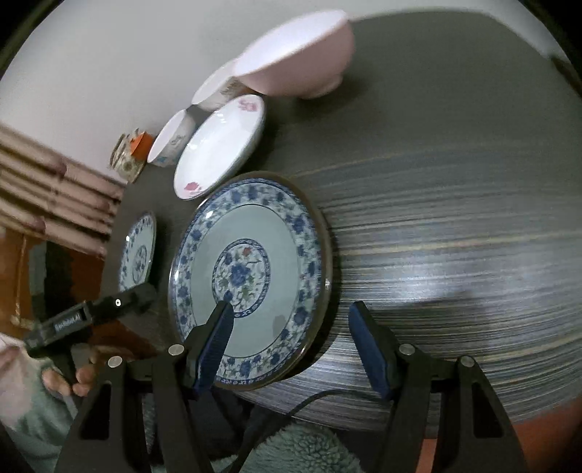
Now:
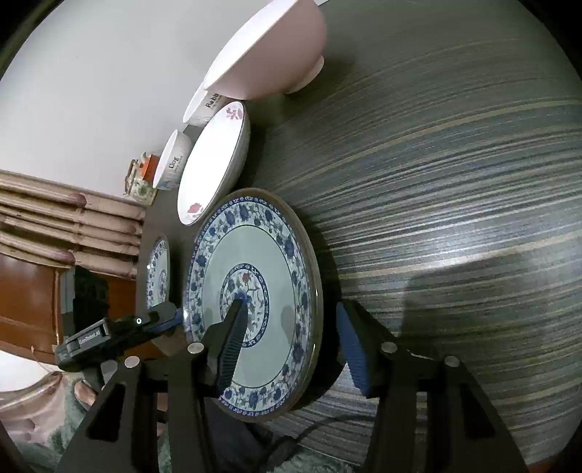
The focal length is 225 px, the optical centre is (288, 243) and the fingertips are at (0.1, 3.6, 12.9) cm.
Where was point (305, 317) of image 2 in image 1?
[311, 282]
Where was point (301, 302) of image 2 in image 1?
[306, 271]
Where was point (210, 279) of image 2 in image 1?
[204, 253]
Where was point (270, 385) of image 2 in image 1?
[265, 352]
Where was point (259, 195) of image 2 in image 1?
[273, 178]
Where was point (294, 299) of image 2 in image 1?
[299, 269]
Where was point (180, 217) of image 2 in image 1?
[177, 192]
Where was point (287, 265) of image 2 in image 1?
[294, 239]
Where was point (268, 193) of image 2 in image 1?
[284, 177]
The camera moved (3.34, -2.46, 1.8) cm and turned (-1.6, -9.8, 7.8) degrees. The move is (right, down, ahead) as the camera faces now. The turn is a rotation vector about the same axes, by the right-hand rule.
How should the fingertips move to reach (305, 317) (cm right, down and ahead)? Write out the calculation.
Same point in image 1: (311, 282)
Lens distortion: small
With the camera's turn undone = (311, 282) rotated by (1.6, 9.8, -7.8) degrees = (356, 271)
Shift in x = 356 - 305 = 51 px
Pixels from centre = 356 - 288 = 68 px
Depth = (focal length * move right - pixels from centre * move ahead) / shift = (225 * 3.34 - 68 * 1.8) / 51 = (751.5 - 122.4) / 51 = 629.1 / 51 = 12.3 cm
Right of the camera = (x - centre x) * depth / focal length = (305 - 288) * 12.3 / 225 = 0.9 cm
Down from the camera = (y - centre y) * depth / focal length = (317 - 243) * 12.3 / 225 = 4.0 cm
From the fingertips = (right, down, depth) - fingertips = (0.9, 4.0, 12.3) - (0.1, 3.6, 12.9) = (0.8, 0.4, -0.6) cm
Between the fingers? yes
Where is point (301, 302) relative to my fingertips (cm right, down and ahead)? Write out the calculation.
Same point in image 1: (306, 271)
Lens distortion: small
With the camera's turn undone = (306, 271) rotated by (1.6, 9.8, -7.8) degrees = (349, 260)
Shift in x = 349 - 301 = 48 px
Pixels from centre = 349 - 288 = 61 px
Depth = (focal length * move right - pixels from centre * move ahead) / shift = (225 * 3.34 - 61 * 1.8) / 48 = (751.5 - 109.8) / 48 = 641.7 / 48 = 13.4 cm
Right of the camera = (x - centre x) * depth / focal length = (301 - 288) * 13.4 / 225 = 0.8 cm
Down from the camera = (y - centre y) * depth / focal length = (302 - 243) * 13.4 / 225 = 3.5 cm
From the fingertips = (right, down, depth) - fingertips = (0.8, 3.5, 13.4) - (0.1, 3.6, 12.9) = (0.7, -0.1, 0.5) cm
Between the fingers? yes
